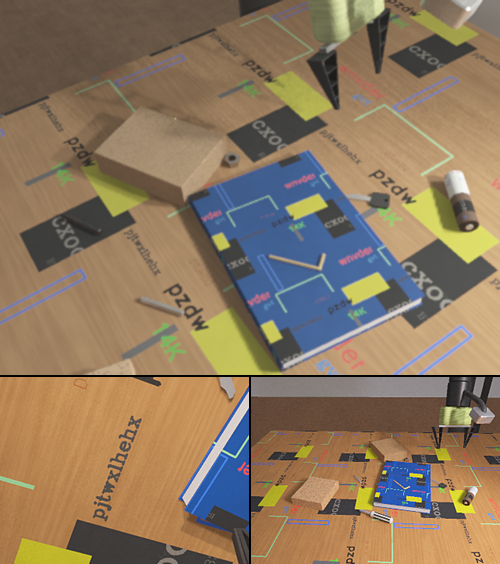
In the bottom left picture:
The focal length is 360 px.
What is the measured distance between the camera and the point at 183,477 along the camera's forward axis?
8.84 inches

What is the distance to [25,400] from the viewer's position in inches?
7.75

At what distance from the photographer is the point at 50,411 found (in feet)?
0.66

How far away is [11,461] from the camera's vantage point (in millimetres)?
210

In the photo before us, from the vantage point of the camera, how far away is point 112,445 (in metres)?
0.21

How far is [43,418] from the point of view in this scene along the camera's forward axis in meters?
0.20

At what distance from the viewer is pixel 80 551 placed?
238mm
